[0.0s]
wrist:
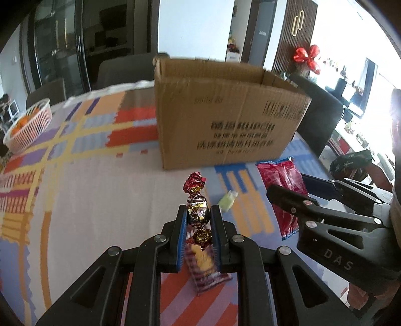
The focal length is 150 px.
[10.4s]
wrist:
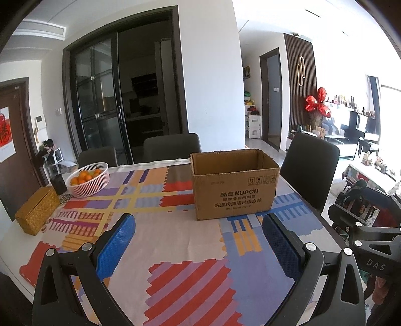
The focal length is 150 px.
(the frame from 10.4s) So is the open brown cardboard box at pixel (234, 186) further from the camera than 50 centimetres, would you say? No.
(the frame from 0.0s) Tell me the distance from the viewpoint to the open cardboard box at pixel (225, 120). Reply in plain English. 19.1 centimetres, roughly.
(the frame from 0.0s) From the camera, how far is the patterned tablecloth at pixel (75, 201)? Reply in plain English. I'd estimate 19.7 centimetres.
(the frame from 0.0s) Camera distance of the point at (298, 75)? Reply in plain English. Roughly 58.8 centimetres.
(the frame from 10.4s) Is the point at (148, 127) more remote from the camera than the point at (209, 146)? Yes.
